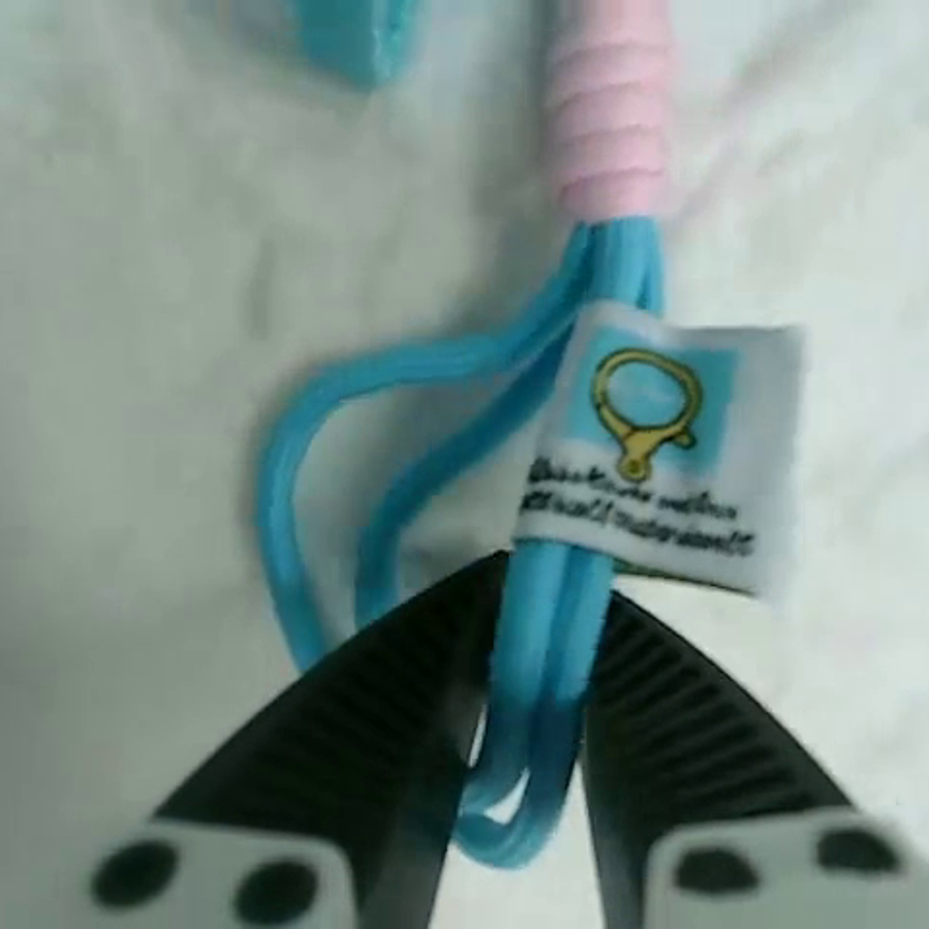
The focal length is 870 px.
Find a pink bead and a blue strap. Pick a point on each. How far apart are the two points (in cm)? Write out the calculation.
Pink bead: at (612, 117), depth ~ 12.1 cm
Blue strap: at (386, 368), depth ~ 13.1 cm
Gap in the image plane ~ 4.8 cm
Depth gap = 13.1 - 12.1 = 1.0 cm
Total distance = sqrt(gap in the image plane**2 + depth gap**2) = sqrt(4.8**2 + 1.0**2) = 4.9 cm
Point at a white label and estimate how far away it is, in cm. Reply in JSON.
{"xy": [662, 455], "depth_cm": 11.3}
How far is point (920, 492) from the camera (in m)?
0.137
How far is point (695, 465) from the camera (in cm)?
11.2
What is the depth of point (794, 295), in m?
0.134
